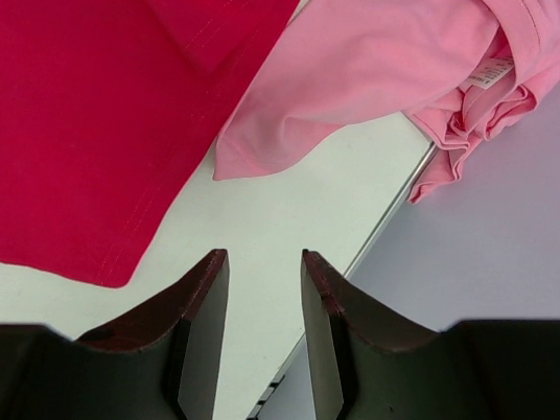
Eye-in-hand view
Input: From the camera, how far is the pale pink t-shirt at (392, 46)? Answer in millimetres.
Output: 275 millimetres.
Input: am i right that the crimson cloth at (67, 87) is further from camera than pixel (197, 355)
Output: Yes.
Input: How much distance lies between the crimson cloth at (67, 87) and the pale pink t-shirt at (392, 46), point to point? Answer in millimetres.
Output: 204 millimetres.
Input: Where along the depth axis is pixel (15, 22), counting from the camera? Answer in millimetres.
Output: 191 millimetres.
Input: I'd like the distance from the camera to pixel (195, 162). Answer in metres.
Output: 0.273 metres.
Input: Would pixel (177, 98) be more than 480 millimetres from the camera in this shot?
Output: No.
